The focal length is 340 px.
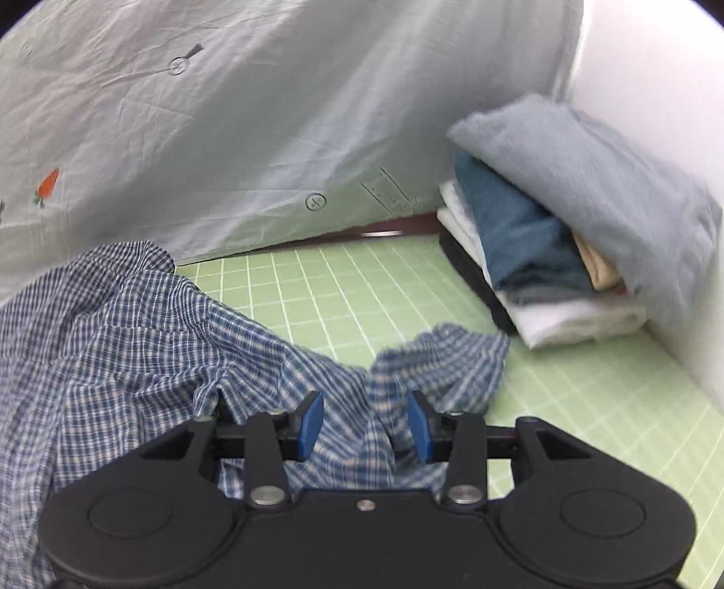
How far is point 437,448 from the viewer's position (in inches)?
3.40

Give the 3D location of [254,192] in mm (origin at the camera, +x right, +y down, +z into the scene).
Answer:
(-160, -167, 423)

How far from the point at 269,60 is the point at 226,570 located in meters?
0.46

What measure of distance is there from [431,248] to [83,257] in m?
0.56

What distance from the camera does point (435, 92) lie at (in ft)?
1.26

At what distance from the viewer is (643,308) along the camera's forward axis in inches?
12.86

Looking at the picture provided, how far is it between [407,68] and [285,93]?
0.535ft

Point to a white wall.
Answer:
(655, 91)

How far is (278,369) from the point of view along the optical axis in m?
0.27

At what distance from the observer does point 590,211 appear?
0.26 metres

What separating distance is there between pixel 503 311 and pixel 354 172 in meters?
0.27

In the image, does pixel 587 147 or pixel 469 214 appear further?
pixel 469 214

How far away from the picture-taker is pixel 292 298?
405mm

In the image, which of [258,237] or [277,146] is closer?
[277,146]

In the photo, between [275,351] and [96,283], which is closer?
[275,351]

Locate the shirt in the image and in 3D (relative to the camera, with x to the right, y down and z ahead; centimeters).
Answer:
(113, 344), at (-26.1, 3.0, 26.8)

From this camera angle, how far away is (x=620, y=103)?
357 mm

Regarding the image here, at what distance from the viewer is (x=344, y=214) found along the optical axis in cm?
46.9

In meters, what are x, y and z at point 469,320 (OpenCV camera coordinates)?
(0.119, 0.008, 0.401)
